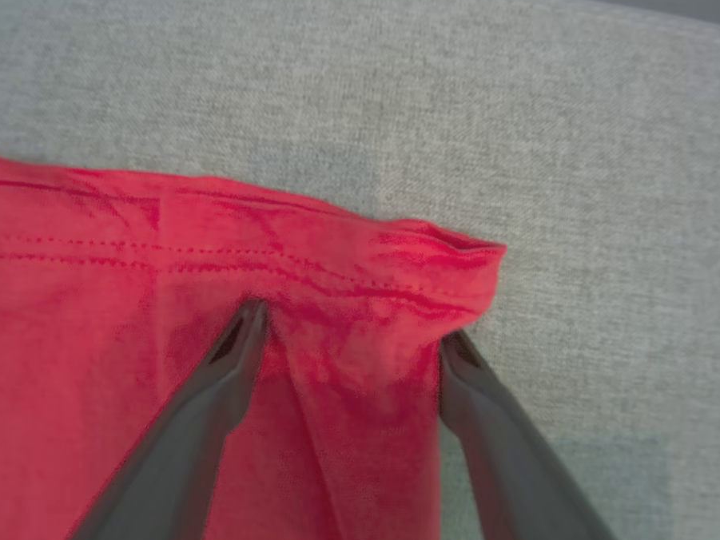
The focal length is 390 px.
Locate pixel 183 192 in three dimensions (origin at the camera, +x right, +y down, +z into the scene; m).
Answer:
(-0.053, -0.023, 0.113)

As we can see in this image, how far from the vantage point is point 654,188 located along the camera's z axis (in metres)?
0.122

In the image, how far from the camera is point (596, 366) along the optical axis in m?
0.117

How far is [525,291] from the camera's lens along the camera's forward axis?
11.8 cm

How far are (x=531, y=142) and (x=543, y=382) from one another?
0.070 meters

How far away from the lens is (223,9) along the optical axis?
4.63 inches

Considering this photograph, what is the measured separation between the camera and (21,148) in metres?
0.112

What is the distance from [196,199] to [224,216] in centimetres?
1.0

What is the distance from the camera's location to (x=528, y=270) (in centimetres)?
11.8

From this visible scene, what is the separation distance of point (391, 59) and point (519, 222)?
6.2cm

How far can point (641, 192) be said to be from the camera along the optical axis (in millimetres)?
122

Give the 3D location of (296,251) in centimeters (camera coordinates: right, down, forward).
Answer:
(-1.8, -0.5, 11.1)

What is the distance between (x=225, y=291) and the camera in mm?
111

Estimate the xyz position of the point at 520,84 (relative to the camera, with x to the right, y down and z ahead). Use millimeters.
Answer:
(48, -56, 122)

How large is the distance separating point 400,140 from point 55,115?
4.18 inches

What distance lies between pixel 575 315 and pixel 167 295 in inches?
4.67

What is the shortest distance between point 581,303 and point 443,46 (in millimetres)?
86

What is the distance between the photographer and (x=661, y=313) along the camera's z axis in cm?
11.9
